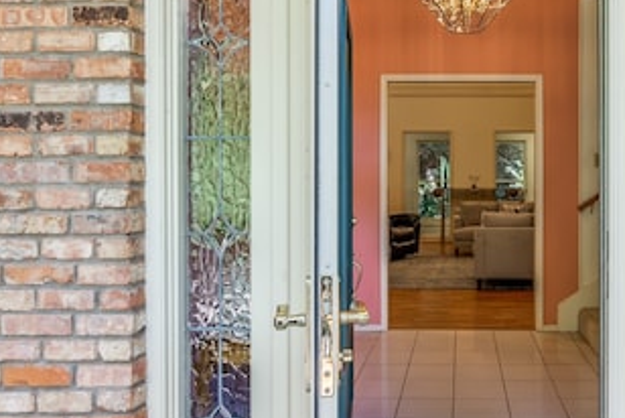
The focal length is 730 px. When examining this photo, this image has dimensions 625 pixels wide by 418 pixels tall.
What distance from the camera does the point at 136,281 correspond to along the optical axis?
7.08 ft

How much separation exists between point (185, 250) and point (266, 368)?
41cm

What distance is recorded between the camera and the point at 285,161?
2142 mm

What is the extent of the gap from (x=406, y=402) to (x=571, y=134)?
2.82 meters

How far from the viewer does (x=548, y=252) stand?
5.85 metres

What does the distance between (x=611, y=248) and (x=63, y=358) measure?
60.4 inches

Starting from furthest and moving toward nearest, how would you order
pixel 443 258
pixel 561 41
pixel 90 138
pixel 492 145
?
1. pixel 492 145
2. pixel 443 258
3. pixel 561 41
4. pixel 90 138

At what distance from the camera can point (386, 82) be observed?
6.03m

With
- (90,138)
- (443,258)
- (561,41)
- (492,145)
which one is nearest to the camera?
(90,138)

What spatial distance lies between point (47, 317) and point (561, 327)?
4.58m

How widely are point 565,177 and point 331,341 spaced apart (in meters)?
4.70

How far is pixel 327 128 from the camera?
1.51 m

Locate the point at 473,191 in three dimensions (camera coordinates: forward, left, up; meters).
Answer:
(13.45, -3.03, 0.31)

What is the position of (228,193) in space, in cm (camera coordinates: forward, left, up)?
(223, 24, 5)

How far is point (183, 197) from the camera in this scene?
7.30ft

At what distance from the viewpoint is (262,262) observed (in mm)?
2193

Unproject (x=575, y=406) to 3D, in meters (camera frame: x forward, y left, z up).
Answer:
(3.94, -1.44, -1.09)

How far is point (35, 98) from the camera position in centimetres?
211

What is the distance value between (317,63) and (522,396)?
3212 millimetres

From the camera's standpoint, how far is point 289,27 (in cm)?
211

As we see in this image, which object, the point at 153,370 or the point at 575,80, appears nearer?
the point at 153,370

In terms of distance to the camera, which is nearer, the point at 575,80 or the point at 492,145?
the point at 575,80
